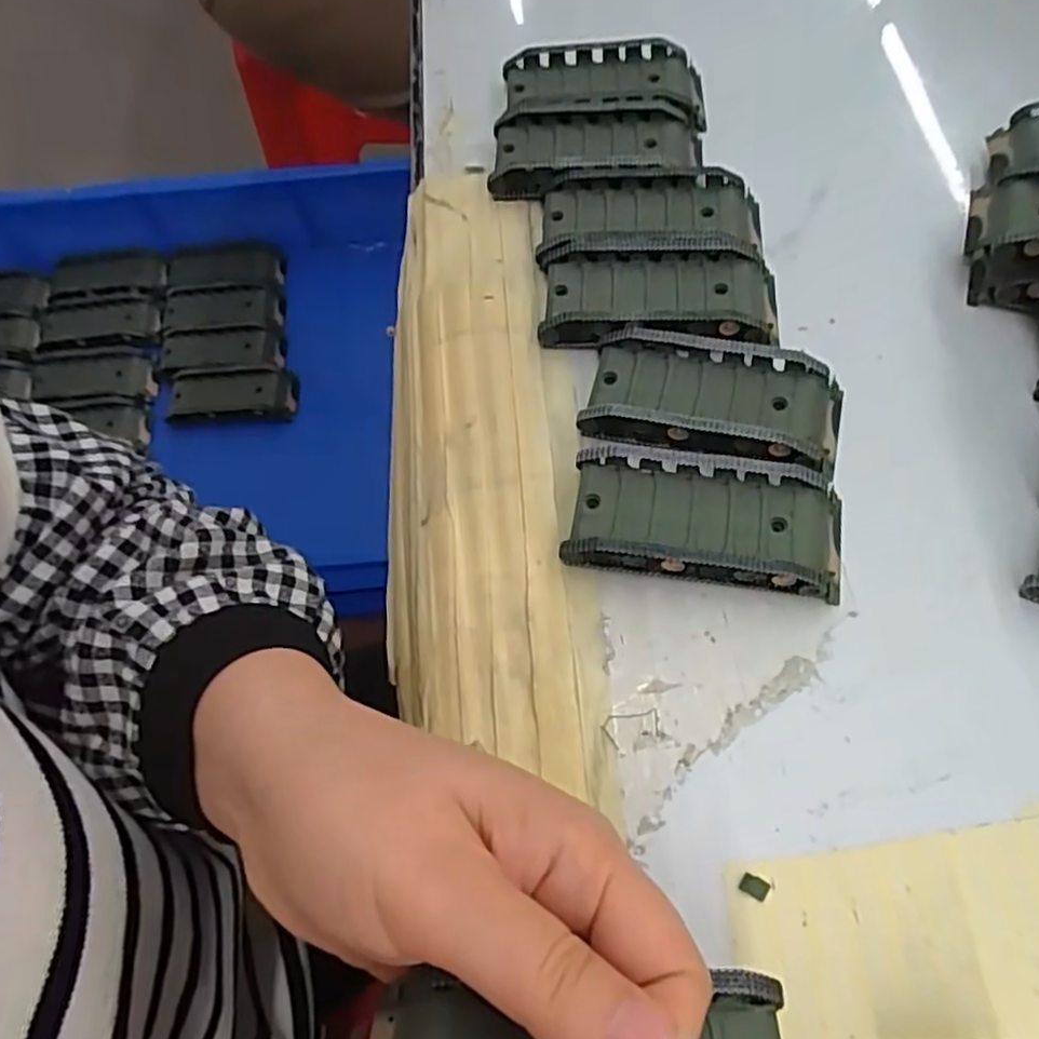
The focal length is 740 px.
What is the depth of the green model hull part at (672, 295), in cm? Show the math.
Edge pixels: (544, 301), (774, 298)
Physical size ~ 9.6 cm
Size in the image = sqrt((774 - 544)**2 + (301 - 298)**2) = 230 px
Depth = focal length * physical size / size in the image = 740 * 9.6 / 230 = 30.9 cm
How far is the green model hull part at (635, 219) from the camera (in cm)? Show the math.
Edge pixels: (542, 225), (759, 213)
Physical size ~ 9.6 cm
Size in the image = sqrt((759 - 542)**2 + (225 - 213)**2) = 217 px
Depth = focal length * physical size / size in the image = 740 * 9.6 / 217 = 32.7 cm
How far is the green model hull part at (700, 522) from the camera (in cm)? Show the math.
Edge pixels: (576, 499), (840, 539)
Physical size ~ 9.6 cm
Size in the image = sqrt((840 - 576)**2 + (539 - 499)**2) = 267 px
Depth = focal length * physical size / size in the image = 740 * 9.6 / 267 = 26.6 cm
